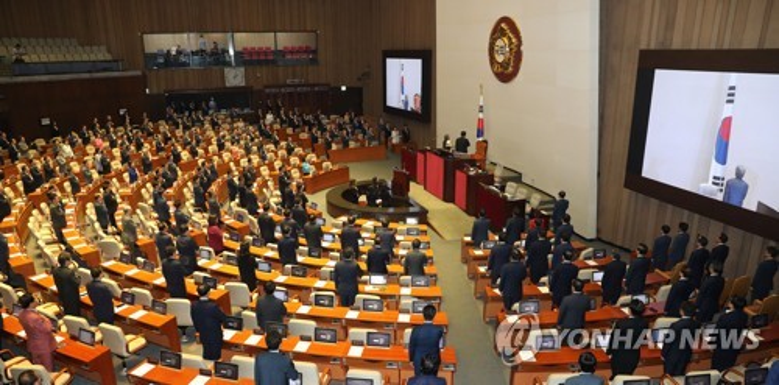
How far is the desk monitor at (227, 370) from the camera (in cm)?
736.3
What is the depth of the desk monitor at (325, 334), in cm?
848.4
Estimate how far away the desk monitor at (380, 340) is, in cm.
832.8
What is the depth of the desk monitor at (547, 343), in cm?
822.7
